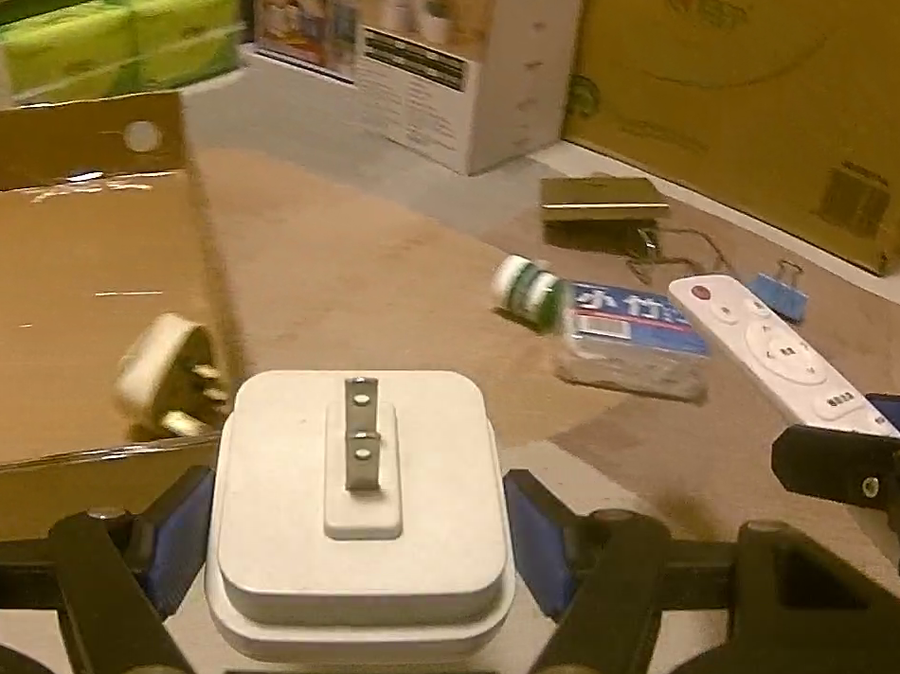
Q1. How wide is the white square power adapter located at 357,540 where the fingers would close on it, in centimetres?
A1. About 5.5cm across.

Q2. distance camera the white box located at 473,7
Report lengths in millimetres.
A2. Around 469mm.

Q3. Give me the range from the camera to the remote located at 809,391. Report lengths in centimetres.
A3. Depth: 18.4cm.

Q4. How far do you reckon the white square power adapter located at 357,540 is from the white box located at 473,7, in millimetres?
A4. About 439mm apart.

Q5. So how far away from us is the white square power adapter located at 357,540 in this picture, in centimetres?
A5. About 12.2cm from the camera.

